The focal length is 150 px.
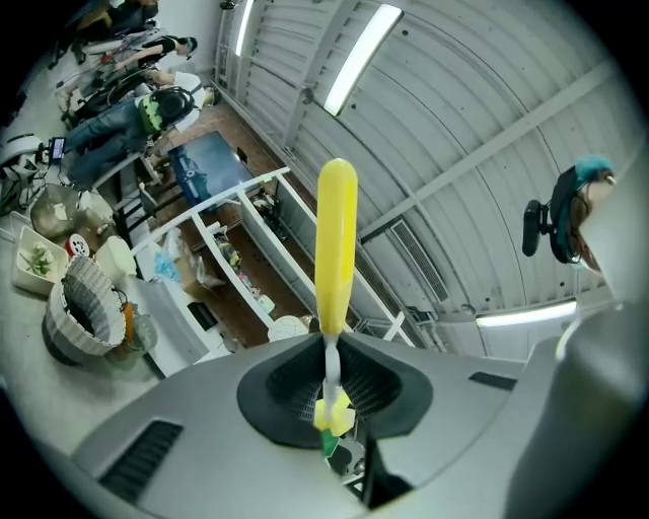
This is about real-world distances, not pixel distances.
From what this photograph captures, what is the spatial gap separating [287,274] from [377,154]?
1.712 meters

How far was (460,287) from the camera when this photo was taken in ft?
5.691

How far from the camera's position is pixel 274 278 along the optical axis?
1.751 meters

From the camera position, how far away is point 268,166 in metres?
2.160

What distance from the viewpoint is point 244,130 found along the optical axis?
2.191 m

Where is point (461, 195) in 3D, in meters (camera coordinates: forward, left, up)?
(1.199, -1.383, 0.642)

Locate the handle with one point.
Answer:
[335,239]

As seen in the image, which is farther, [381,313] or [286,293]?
[286,293]

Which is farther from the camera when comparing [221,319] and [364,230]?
[364,230]

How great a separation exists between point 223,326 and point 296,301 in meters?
0.838

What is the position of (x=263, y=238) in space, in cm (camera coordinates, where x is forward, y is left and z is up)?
(141.8, 61.3, 18.6)

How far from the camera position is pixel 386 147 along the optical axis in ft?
4.836

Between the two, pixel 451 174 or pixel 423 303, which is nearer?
pixel 451 174

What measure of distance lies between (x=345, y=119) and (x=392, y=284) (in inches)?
93.57

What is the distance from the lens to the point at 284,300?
5.661ft

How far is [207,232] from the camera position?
1018mm

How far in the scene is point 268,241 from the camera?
1322 mm

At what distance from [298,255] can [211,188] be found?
4.186ft
